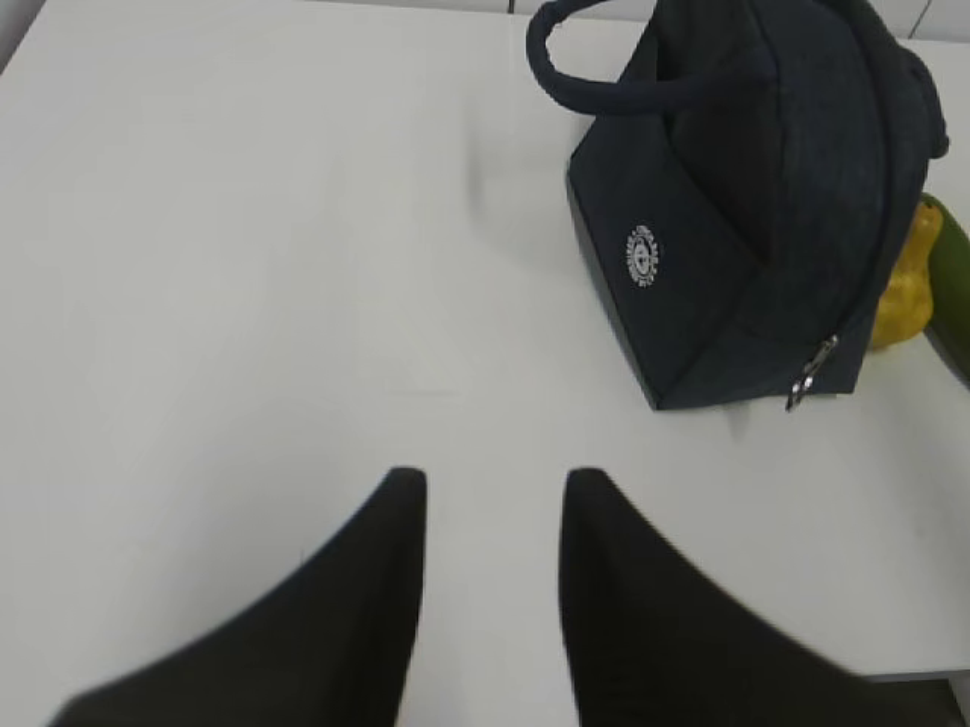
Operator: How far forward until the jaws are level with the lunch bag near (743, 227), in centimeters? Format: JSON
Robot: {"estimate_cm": 22.3}
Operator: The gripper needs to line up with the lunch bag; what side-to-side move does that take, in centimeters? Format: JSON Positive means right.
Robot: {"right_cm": 10.9}
